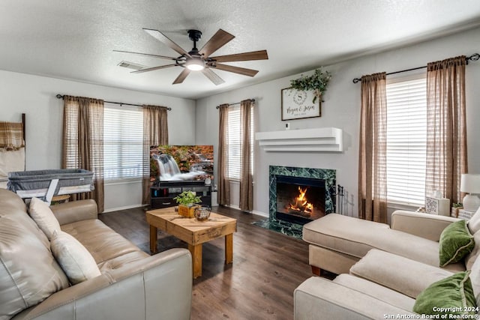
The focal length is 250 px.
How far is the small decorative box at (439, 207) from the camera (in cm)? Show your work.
Edge pixels: (424, 206), (450, 206)
True size ≈ 26.6 cm
Apparent size = 450 − 424 = 26 px
Depth = focal length × true size ÷ apparent size = 250 × 26.6 ÷ 26 = 255.8 cm
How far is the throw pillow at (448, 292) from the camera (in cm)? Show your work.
Edge pixels: (413, 306), (477, 306)
True size ≈ 27.4 cm
Apparent size = 477 − 413 = 64 px
Depth = focal length × true size ÷ apparent size = 250 × 27.4 ÷ 64 = 107.0 cm
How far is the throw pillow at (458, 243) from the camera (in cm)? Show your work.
Edge pixels: (456, 221), (456, 263)
True size ≈ 29.8 cm
Apparent size = 263 − 221 = 42 px
Depth = focal length × true size ÷ apparent size = 250 × 29.8 ÷ 42 = 177.4 cm
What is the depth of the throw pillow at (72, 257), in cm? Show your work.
Edge pixels: (57, 231), (88, 279)
True size ≈ 31.4 cm
Apparent size = √((88 − 57)² + (279 − 231)²) = 57 px
Depth = focal length × true size ÷ apparent size = 250 × 31.4 ÷ 57 = 137.7 cm
